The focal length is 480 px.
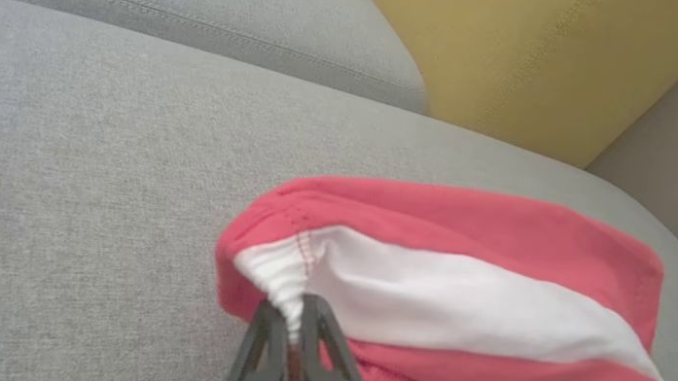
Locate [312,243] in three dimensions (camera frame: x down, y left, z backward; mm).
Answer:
(12, 6, -110)

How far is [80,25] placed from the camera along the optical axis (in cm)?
32.5

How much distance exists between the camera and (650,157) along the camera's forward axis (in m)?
0.823

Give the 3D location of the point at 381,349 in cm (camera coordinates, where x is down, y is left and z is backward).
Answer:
(3.8, -1.0, -11.0)

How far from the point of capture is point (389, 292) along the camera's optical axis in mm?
109

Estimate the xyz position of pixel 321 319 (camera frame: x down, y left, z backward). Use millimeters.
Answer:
(26, 3, -93)

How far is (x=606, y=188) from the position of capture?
2.235 feet

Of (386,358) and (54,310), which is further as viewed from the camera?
(54,310)

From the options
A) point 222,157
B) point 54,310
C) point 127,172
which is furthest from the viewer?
point 222,157

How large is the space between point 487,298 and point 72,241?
15.8 cm

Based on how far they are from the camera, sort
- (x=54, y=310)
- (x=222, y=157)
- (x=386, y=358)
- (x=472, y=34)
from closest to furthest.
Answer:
(x=386, y=358) → (x=54, y=310) → (x=222, y=157) → (x=472, y=34)

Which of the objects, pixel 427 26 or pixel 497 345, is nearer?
pixel 497 345

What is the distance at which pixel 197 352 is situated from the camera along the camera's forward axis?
17.4cm

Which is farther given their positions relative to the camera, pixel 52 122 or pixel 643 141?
pixel 643 141

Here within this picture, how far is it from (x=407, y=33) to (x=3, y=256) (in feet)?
2.567

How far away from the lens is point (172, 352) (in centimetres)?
16.9

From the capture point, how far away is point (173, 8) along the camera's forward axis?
51.1cm

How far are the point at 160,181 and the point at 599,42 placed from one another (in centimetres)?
63.5

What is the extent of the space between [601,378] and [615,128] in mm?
788

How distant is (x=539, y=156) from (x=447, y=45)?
0.259 metres

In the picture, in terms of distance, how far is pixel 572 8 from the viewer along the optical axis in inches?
25.65

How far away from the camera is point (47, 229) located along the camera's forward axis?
18.0 centimetres

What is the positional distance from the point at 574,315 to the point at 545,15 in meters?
0.624
